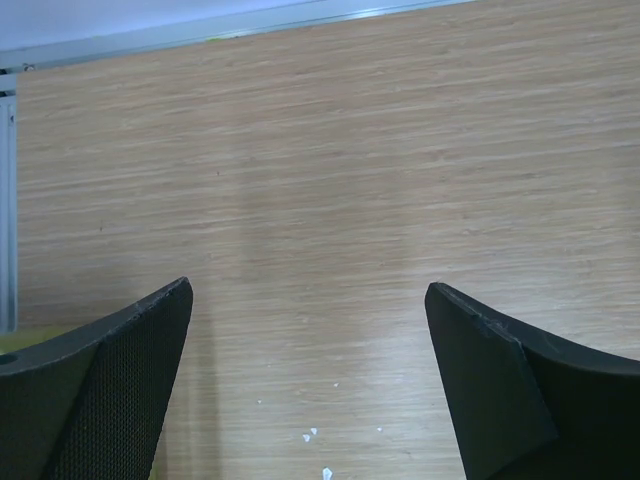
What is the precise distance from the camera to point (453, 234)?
0.39 metres

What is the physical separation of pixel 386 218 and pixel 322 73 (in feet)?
0.57

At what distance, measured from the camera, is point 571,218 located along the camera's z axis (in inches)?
14.95

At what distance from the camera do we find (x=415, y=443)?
38.1cm

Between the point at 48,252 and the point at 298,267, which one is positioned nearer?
the point at 298,267

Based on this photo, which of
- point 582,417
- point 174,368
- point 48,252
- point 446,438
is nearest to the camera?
point 582,417

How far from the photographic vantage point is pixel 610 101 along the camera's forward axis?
0.38 meters

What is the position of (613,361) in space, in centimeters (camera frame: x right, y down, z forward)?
(5.6, 2.3, 7.5)

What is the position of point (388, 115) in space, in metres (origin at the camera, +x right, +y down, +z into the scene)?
(0.071, -0.133, 0.412)

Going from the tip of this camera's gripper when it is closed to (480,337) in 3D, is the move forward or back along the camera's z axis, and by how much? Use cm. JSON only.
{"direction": "back", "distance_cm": 4.5}

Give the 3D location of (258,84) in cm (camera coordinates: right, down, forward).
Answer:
(-6.9, -17.5, 43.5)

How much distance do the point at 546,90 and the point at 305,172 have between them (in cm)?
25.9

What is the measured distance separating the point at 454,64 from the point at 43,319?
53.6 centimetres

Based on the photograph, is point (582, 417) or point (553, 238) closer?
point (582, 417)

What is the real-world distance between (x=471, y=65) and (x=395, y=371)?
12.74 inches

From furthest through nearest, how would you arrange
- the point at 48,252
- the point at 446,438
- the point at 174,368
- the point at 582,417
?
the point at 48,252 > the point at 446,438 > the point at 174,368 > the point at 582,417

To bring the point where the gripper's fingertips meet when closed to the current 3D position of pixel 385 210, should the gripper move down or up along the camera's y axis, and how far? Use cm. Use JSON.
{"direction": "up", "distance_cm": 5.1}

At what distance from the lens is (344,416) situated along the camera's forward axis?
1.288 ft

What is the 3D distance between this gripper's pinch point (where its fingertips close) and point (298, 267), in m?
0.26

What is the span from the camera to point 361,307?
0.40 meters

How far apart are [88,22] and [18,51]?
117mm

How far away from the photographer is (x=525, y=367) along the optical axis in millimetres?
83

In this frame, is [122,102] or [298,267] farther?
[122,102]

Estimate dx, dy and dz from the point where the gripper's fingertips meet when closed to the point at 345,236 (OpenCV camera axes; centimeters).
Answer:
(2.9, -2.4, 25.8)

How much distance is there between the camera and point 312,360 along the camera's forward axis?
1.317ft

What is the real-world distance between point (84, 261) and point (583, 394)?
49.2 cm

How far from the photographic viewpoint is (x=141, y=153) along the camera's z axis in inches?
17.58
